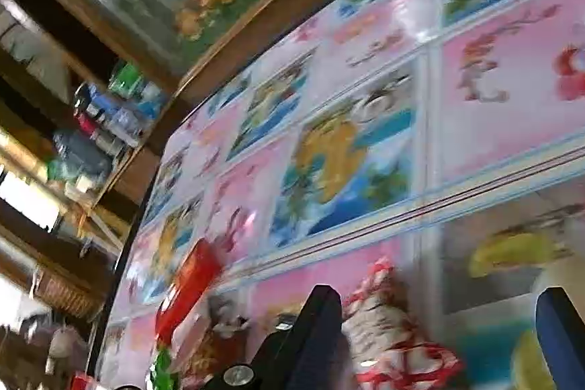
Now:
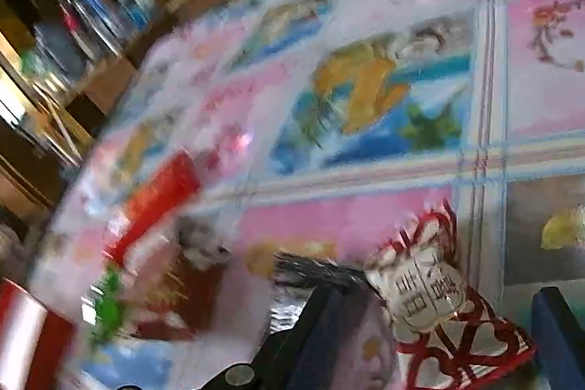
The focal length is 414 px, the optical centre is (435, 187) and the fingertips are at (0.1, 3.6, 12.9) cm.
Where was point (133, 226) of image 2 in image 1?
[175, 310]
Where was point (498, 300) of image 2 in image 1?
[440, 327]
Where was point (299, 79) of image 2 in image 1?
[284, 157]
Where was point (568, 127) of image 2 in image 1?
[495, 158]
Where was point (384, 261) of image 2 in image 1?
[346, 311]
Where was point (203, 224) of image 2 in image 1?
[227, 300]
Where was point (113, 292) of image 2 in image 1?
[167, 368]
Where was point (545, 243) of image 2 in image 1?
[474, 272]
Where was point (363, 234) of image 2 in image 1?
[341, 288]
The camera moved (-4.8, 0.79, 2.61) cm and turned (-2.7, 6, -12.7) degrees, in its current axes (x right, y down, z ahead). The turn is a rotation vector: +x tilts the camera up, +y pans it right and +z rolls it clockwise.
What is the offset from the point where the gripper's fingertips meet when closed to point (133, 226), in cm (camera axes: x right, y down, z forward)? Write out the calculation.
In image 1: (175, 310)
Lens distortion: too large to triangulate
Depth: about 23.1 cm
Right of the camera: about -21.0 cm
Down from the camera: about 2.7 cm
From the fingertips = (right, down, depth) - fingertips = (-21.0, 2.7, 23.1) - (0.1, 3.6, 12.9) = (-21.1, -0.9, 10.2) cm
Would closing now pinch that exact spot? no
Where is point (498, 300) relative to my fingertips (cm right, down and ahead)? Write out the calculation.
In image 1: (440, 327)
Lens distortion: small
Without the rotation = (440, 327) rotated by (2.7, -6, 12.7) degrees = (368, 300)
Shift in x = 368 - 498 = -130 px
Pixels from centre = 368 - 435 = -67 px
Depth = (focal length * move right - pixels from centre * move ahead) / shift = (414 * (-4.8) - (-67) * 2.61) / (-130) = (-1987.2 - (-174.87)) / (-130) = -1812.33 / (-130) = 13.9 cm
Right of the camera = (x - centre x) * depth / focal length = (498 - 435) * 13.9 / 414 = 2.1 cm
Down from the camera = (y - centre y) * depth / focal length = (300 - 187) * 13.9 / 414 = 3.8 cm
From the fingertips = (right, down, depth) - fingertips = (2.1, 3.8, 13.9) - (0.1, 3.6, 12.9) = (2.0, 0.2, 1.0) cm
Would closing now pinch that exact spot? maybe
